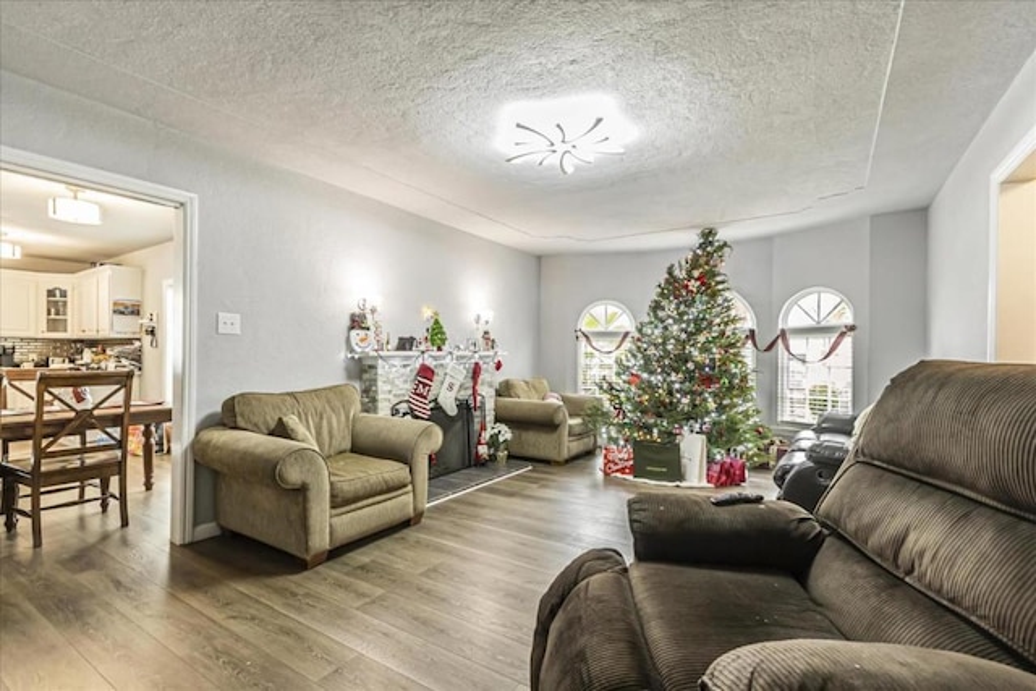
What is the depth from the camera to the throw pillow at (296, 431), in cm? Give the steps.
Opposite edges: (272, 431), (319, 449)
True size across the line of sight ≈ 31.2 cm
Size in pixels = √((319 − 272)² + (449 − 431)²) = 50 px
Focal length ≈ 490 px
Depth = focal length × true size ÷ size in pixels = 490 × 31.2 ÷ 50 = 305.8 cm
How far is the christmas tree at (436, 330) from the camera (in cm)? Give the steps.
Opposite edges: (433, 311), (439, 350)
True size across the line of sight ≈ 39.2 cm
Size in pixels = √((439 − 433)² + (350 − 311)²) = 39 px
Depth = focal length × true size ÷ size in pixels = 490 × 39.2 ÷ 39 = 492.5 cm
